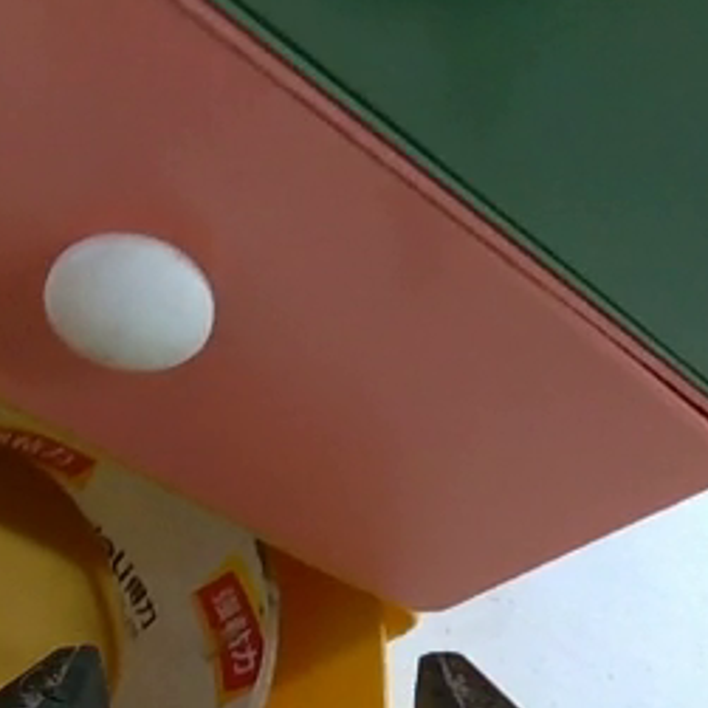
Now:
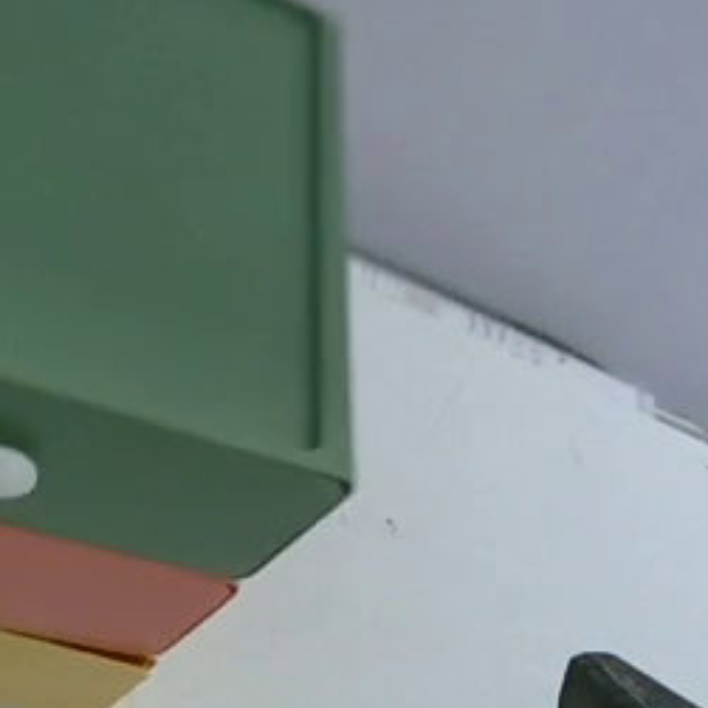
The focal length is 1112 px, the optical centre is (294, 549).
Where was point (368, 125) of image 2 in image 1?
out of view
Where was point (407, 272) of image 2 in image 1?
hidden
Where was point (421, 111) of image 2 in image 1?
out of view
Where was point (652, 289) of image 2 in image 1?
out of view
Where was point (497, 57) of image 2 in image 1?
out of view
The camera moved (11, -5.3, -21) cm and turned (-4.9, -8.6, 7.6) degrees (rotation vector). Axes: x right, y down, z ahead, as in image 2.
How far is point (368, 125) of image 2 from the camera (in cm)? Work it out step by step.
In image 1: out of view, so can't triangulate
Depth by eye ≈ 63.7 cm
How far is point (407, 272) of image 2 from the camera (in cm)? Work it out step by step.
In image 1: hidden, so can't triangulate
Depth by eye ≈ 73.1 cm
